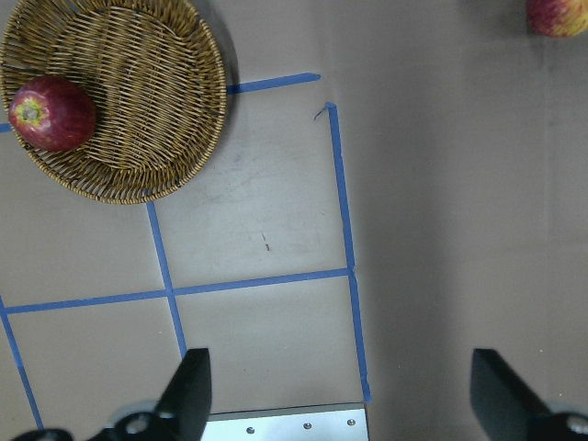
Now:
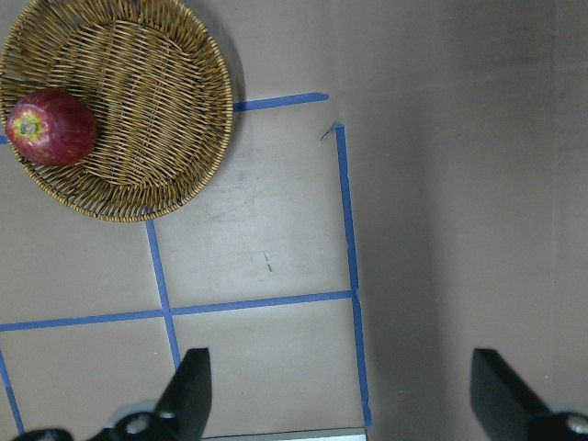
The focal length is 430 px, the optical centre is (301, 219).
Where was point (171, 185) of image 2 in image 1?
[169, 167]
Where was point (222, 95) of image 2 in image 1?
[216, 77]
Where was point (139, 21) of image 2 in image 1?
[132, 7]
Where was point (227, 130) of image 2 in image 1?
[221, 112]
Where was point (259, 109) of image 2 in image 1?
[253, 91]
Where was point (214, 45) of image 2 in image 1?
[206, 28]
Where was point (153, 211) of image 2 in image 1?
[153, 193]
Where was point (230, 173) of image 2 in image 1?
[226, 155]
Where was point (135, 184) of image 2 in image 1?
[135, 167]
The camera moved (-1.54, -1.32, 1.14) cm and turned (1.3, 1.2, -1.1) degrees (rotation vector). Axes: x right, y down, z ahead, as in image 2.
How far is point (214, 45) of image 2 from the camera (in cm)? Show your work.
Match in image 1: (206, 28)
Lens distortion: small
With the camera's turn undone = (206, 28) rotated by (-1.3, -1.2, 1.1) degrees = (201, 37)
Disparity in x = 201 − 214 = -13 px
Pixels from centre = 201 − 301 = -100 px
Depth = (focal length × move right − pixels from centre × move ahead) / disparity = (430 × (-1.54) − (-100) × 1.14) / (-13) = (-662.2 − (-114)) / (-13) = -548.2 / (-13) = 42.2 cm
